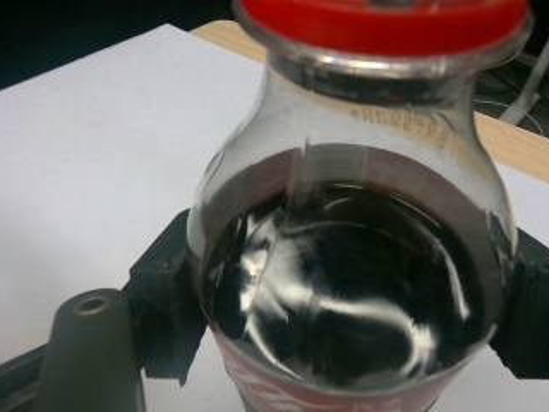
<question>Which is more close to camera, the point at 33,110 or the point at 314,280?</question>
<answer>point at 314,280</answer>
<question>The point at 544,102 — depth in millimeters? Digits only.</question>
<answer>1448</answer>
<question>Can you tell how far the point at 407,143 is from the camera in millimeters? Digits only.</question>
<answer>60</answer>
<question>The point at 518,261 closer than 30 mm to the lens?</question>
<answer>No</answer>
